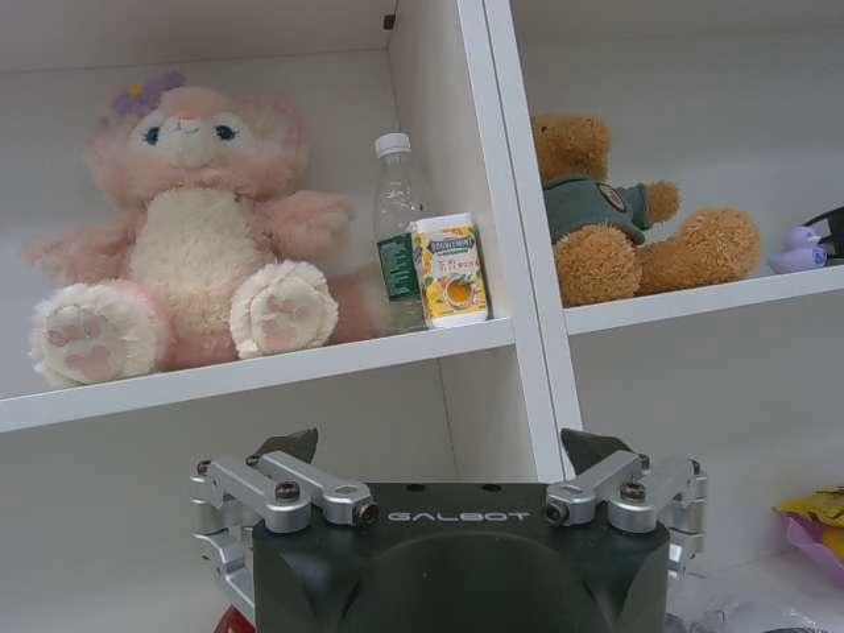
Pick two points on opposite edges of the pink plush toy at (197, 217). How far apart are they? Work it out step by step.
Physical size ~ 23.0 cm
Edge pixels: (42, 242), (338, 195)
Size in the image = sqrt((338 - 42)**2 + (242 - 195)**2) = 300 px
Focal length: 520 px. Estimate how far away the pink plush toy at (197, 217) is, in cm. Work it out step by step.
Depth = focal length * physical size / size in the image = 520 * 23.0 / 300 = 39.9 cm
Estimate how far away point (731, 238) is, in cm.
42.0
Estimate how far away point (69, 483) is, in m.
0.50
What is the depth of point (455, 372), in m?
0.51
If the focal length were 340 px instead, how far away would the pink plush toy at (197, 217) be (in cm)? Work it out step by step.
Depth = focal length * physical size / size in the image = 340 * 23.0 / 300 = 26.1 cm
